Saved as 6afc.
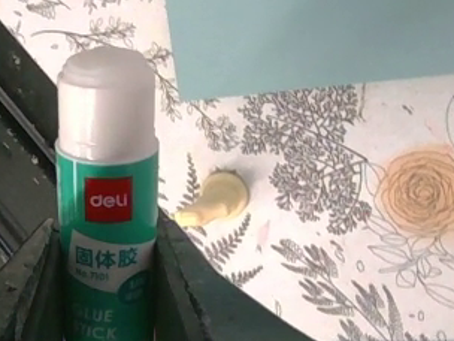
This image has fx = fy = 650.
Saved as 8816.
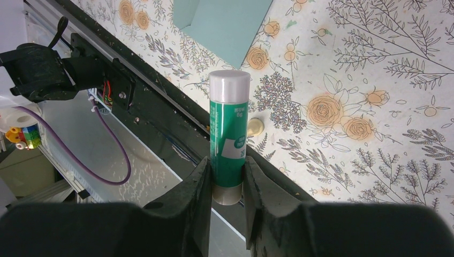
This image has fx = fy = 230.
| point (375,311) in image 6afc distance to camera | 32.9 cm |
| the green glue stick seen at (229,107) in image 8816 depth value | 10.8 cm |
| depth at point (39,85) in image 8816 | 35.1 cm |
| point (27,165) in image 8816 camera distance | 214.0 cm |
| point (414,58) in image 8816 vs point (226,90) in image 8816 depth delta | 11.1 cm |
